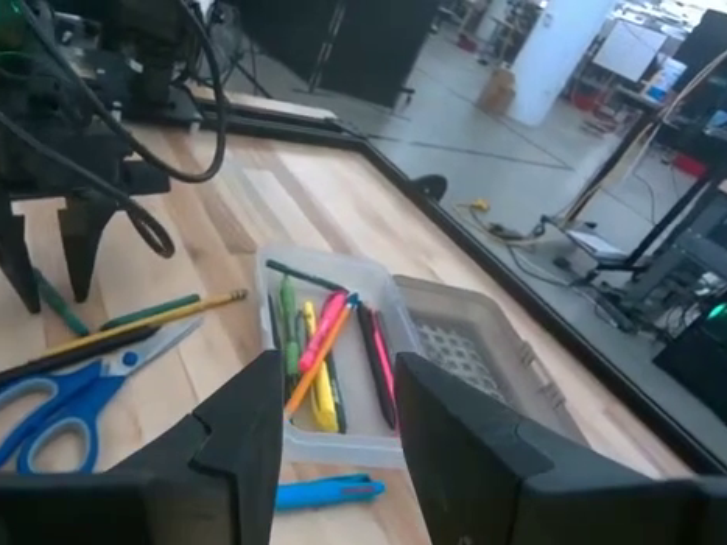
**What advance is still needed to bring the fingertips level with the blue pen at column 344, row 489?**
159 mm

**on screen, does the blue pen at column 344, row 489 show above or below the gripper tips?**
below

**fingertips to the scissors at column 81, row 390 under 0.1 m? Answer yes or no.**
no

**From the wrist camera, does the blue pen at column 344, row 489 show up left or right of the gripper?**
right

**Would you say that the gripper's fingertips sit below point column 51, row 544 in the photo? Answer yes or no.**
no

